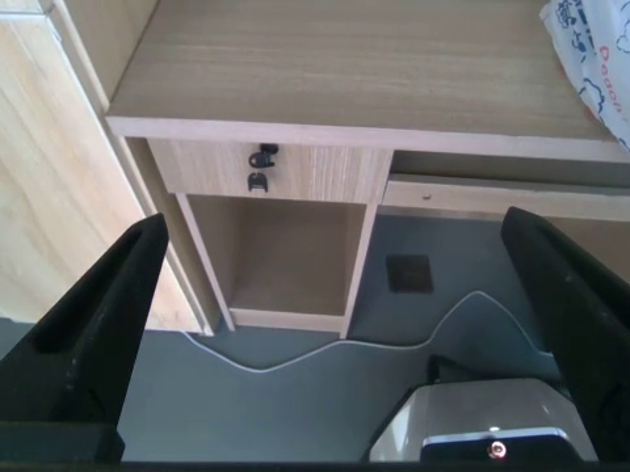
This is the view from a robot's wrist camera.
[request] How far does the camera sit from the spot at [450, 223], in centimeters? Just the number.
[reply] 123.1
[request] How far does the camera sit from the spot at [407, 365], in centimeters? Just the number.
[reply] 100.6
[request] How far does the camera sit from the spot at [4, 243], in centimeters? Just the number.
[reply] 66.0
